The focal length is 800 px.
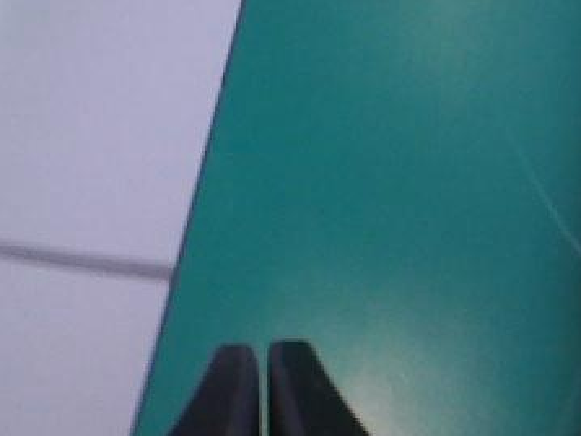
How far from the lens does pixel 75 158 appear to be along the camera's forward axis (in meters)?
0.432

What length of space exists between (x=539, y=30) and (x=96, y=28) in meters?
0.246

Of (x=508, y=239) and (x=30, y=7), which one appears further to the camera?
(x=30, y=7)

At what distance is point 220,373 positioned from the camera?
0.105 meters

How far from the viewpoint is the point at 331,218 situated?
0.342m

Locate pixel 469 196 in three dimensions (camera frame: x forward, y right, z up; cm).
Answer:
(31.8, 7.0, 0.9)

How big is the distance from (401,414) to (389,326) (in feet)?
0.109

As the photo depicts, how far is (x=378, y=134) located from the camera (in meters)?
0.343

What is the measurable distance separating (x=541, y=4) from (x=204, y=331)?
0.644 feet

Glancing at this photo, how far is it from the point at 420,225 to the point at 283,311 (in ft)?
0.224

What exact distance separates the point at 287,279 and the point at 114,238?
107 mm

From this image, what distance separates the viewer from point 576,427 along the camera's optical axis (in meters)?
0.282

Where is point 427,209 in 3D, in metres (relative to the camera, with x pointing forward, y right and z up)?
(0.325, 0.055, 0.004)

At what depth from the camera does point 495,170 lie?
1.038ft

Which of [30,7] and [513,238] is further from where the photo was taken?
[30,7]

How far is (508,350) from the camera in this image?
0.975 ft

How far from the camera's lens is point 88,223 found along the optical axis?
41.5 cm

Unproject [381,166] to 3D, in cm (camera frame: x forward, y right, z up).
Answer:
(33.8, 3.8, 2.2)

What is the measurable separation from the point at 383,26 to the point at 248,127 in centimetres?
7.6

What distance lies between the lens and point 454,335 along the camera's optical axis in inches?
12.10
